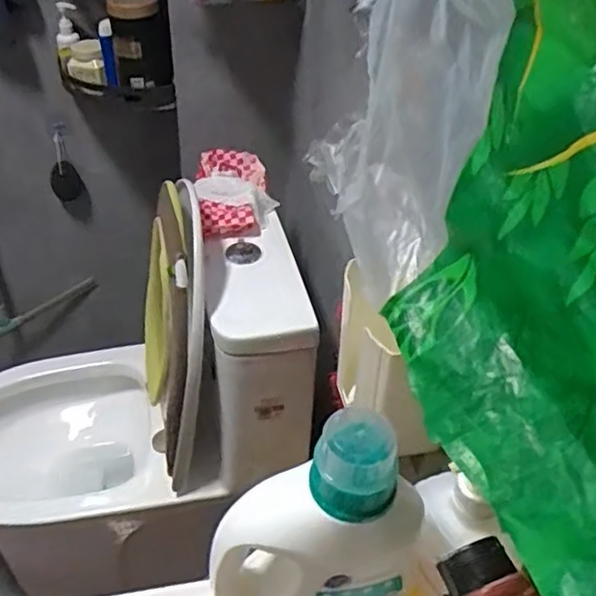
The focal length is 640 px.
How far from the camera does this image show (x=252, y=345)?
0.86 meters

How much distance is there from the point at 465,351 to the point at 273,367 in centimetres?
73.2

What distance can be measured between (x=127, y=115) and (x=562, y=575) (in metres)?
1.16

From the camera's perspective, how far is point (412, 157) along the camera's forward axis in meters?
0.24

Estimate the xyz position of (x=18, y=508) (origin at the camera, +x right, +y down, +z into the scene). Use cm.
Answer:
(-45.3, 34.1, 103.2)

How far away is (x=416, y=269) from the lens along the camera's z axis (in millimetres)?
233

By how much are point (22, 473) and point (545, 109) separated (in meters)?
1.31

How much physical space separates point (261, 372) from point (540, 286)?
77.2 centimetres

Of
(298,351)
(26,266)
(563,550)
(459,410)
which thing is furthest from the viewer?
(26,266)

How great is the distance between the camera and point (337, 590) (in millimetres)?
440

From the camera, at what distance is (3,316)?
1.60 metres

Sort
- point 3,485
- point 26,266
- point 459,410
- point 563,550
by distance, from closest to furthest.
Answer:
point 563,550
point 459,410
point 3,485
point 26,266

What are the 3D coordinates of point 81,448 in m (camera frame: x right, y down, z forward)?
(-0.443, 0.309, 1.306)

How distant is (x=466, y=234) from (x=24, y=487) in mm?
1268

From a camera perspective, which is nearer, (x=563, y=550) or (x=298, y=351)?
(x=563, y=550)

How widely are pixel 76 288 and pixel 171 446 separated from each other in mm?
729

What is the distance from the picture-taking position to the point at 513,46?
183 mm

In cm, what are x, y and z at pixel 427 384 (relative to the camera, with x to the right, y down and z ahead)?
(4.1, 2.8, 21.0)

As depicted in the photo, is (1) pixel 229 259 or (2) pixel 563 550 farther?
(1) pixel 229 259

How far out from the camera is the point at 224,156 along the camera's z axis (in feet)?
3.61

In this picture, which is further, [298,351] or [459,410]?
[298,351]

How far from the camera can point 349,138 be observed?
0.960ft

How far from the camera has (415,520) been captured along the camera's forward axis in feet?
1.41
